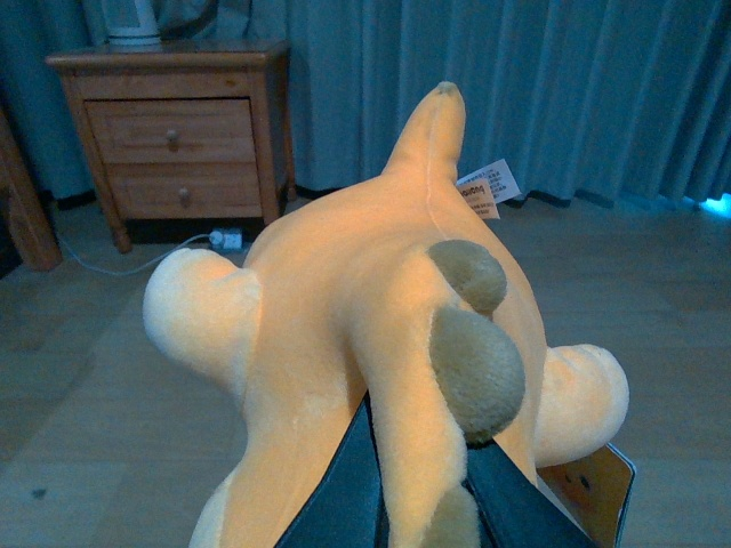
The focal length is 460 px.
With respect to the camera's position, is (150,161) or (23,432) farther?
(150,161)

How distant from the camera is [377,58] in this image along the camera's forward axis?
1.270m

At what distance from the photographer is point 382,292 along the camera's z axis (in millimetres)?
83

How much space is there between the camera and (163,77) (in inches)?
42.50

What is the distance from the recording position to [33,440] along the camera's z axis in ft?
2.499

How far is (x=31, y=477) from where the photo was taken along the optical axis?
0.704 metres

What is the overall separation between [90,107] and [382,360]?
131.5 centimetres

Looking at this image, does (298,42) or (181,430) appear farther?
(298,42)

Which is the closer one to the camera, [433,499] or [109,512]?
[433,499]

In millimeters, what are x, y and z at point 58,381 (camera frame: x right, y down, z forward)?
(-592, 199, 870)

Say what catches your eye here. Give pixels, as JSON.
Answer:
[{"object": "white fabric tag", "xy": [486, 187]}, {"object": "orange-yellow plush animal", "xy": [343, 330]}]

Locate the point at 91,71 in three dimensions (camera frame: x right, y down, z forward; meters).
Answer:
(-0.649, -0.494, 1.069)

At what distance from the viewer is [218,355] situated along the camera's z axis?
141 millimetres

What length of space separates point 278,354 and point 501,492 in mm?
77

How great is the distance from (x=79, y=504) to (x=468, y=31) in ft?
4.480

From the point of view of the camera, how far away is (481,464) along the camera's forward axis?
6.8cm

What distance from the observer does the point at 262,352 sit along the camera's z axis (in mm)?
132

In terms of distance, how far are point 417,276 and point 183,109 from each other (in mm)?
1213
